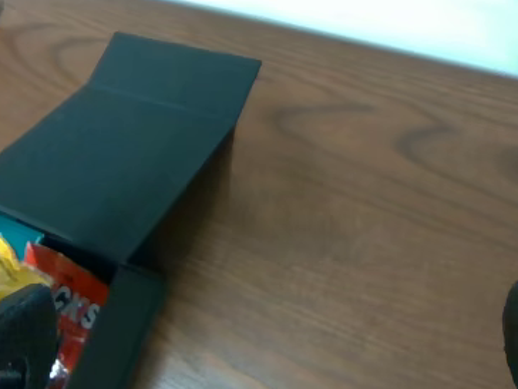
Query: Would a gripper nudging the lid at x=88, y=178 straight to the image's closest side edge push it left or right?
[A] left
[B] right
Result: A
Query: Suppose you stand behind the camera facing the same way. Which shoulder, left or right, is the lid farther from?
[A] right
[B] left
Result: A
